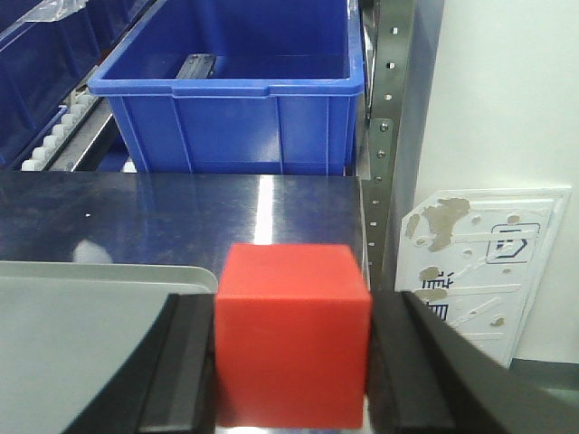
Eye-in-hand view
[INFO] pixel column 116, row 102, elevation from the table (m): 0.109
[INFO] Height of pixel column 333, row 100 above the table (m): 0.110
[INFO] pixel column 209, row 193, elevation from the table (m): 0.000
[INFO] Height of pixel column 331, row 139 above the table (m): 0.052
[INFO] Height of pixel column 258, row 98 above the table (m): 0.118
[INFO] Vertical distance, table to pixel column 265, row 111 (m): 0.095
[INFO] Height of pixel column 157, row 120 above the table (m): 0.081
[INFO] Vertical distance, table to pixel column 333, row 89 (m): 0.131
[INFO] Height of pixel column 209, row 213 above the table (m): 0.000
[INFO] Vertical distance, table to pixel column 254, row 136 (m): 0.056
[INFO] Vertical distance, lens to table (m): 0.329
